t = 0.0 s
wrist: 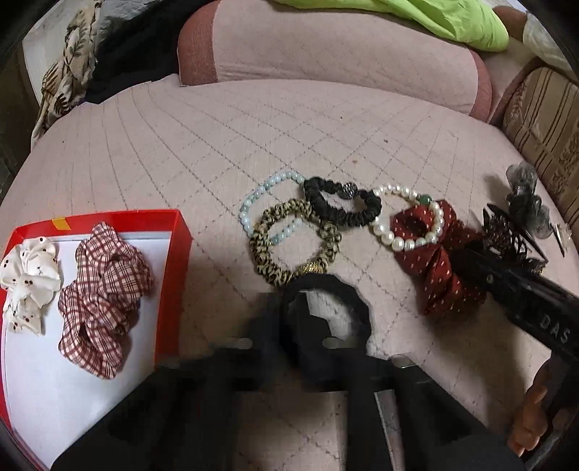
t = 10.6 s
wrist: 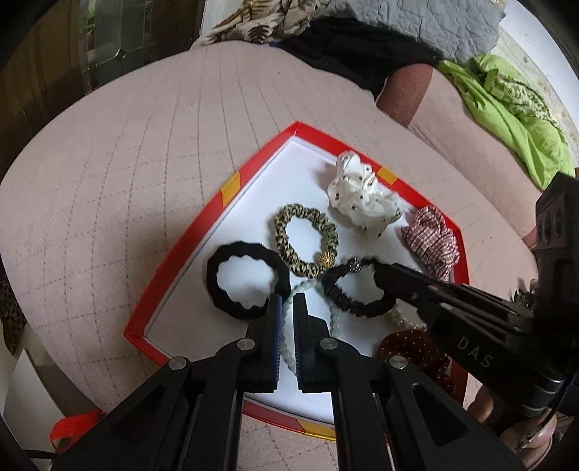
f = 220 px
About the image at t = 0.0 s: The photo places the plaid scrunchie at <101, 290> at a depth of 0.083 metres.
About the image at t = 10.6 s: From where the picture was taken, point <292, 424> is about 0.091 metres away.
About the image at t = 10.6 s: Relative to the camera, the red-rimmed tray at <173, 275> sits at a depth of 0.129 metres.
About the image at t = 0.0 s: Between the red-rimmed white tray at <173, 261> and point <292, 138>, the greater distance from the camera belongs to point <292, 138>.
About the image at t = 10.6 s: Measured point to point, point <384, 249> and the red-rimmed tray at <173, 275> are 0.183 metres apart.
